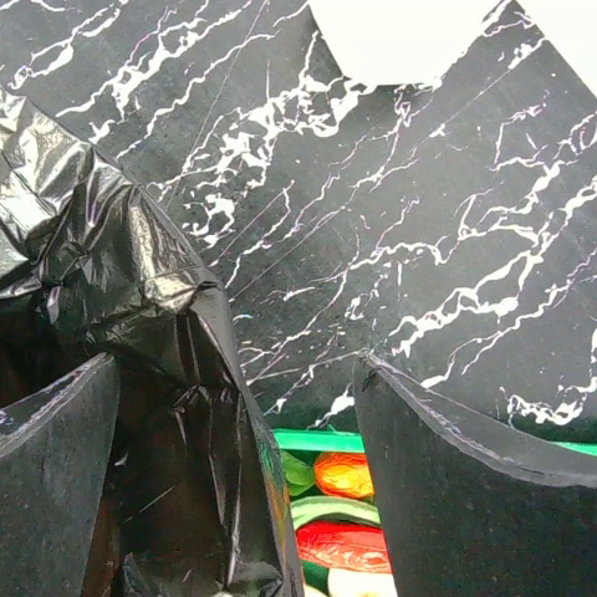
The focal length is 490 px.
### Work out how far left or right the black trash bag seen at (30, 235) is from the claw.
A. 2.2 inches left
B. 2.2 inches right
A

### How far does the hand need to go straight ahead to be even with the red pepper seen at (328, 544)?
0.5 inches

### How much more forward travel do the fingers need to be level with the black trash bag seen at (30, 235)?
0.7 inches

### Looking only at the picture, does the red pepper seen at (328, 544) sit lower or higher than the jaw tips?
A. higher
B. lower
B

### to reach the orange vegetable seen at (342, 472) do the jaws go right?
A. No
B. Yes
B

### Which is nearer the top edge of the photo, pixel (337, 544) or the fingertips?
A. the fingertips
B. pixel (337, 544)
A

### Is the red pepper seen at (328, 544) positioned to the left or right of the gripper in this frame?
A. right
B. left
A

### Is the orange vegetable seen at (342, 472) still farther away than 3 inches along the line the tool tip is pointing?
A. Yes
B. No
B

